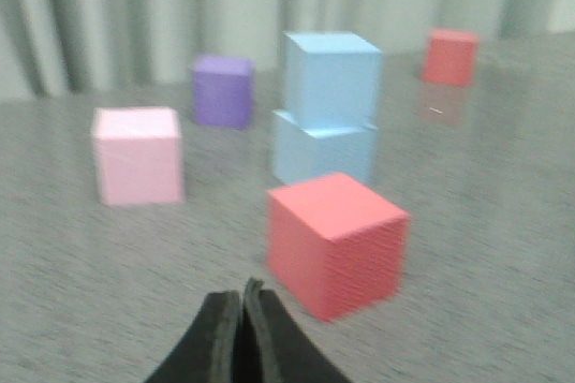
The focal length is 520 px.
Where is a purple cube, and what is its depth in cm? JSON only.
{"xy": [223, 79], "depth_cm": 55.5}
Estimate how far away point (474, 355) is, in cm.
29.7
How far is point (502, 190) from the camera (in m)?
0.466
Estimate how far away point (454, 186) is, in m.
0.472
